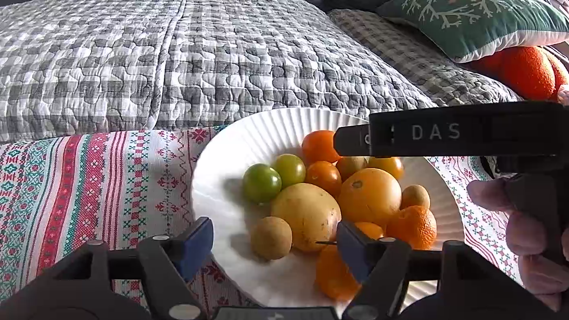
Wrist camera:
If I tell you to grab whichever is farther left in the image, which do you take, the large yellow-orange citrus located at <369, 198> or the small brown fruit located at <271, 237>?
the small brown fruit
If you walked around to the far side and faced the camera, would the small brown fruit located at <271, 237> be on your left or right relative to the large yellow-orange citrus located at <369, 198>?
right
